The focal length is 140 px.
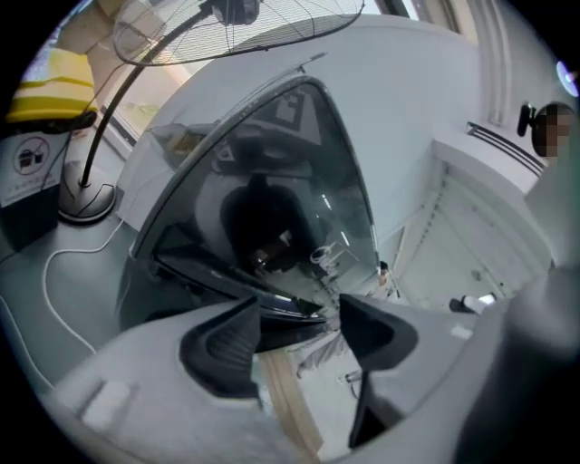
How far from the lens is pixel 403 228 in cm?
220.2

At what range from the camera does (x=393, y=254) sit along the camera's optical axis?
2.994m

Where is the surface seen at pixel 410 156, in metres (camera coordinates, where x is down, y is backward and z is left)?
(-0.682, -0.958, -1.059)

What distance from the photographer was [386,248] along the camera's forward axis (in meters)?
2.530

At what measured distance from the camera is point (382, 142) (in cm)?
81.5

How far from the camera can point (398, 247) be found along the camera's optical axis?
2795mm

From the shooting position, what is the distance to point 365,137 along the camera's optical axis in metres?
0.762

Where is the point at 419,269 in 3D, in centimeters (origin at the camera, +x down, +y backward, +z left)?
(107.4, -285.9, -330.4)

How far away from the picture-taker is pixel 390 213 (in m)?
1.456

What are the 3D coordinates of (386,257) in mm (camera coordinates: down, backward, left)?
(683, -2930, -2192)

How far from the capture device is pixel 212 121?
1.567 feet

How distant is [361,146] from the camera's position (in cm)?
79.9

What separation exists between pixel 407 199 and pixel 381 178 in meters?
0.728
